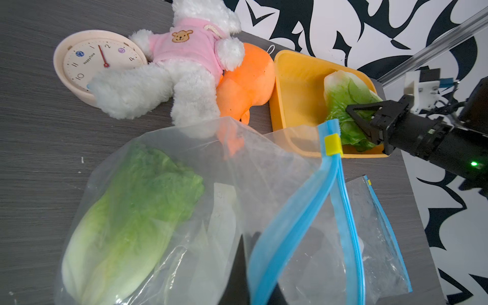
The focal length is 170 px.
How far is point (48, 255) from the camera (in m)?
0.221
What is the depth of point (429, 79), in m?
0.277
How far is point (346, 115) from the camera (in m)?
0.364
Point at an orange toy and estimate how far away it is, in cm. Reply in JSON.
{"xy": [246, 85], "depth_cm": 32.1}
